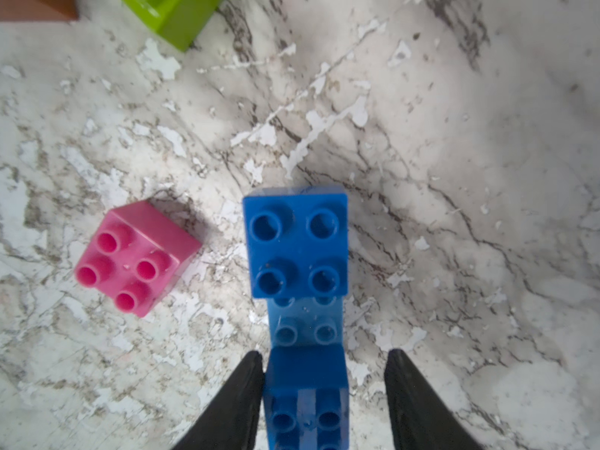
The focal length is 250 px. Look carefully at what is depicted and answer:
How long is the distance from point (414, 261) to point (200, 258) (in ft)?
0.334

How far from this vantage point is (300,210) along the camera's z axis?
8.0 cm

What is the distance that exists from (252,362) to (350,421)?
9.4cm

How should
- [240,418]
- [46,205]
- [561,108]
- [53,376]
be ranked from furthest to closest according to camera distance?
[53,376], [46,205], [561,108], [240,418]

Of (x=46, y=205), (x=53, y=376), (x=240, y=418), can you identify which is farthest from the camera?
(x=53, y=376)

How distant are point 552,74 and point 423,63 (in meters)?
0.053

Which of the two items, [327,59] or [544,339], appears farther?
[544,339]

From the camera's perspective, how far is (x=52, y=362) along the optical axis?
0.143m

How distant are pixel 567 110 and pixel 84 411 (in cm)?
27.6

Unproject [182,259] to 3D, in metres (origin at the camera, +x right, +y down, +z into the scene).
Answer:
(-0.047, 0.013, 0.106)

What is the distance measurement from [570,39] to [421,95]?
6.0cm

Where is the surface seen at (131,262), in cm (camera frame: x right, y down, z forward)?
(-6.6, 1.4, 10.5)

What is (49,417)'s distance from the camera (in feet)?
0.502

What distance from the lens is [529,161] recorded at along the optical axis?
10.3 cm

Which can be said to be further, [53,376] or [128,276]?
[53,376]

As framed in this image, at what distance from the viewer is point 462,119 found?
0.331 feet

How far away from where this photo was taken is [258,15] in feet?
0.318

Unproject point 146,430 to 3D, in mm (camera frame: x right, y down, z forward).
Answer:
(-87, 110, 152)

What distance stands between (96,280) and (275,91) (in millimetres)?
98

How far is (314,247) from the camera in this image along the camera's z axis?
82 mm

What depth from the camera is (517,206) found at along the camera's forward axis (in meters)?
0.108

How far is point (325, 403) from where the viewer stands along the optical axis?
0.085 meters
